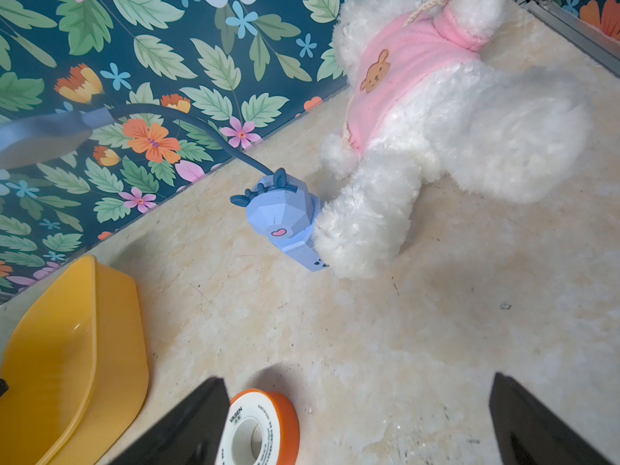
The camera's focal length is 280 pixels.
### To extend this photo's scene beyond the gripper, continuing away from the white plush bear, should I add canvas on the right or left edge?
Left

### To centre the white plush bear in the photo, should the camera be panned left or right?
Right

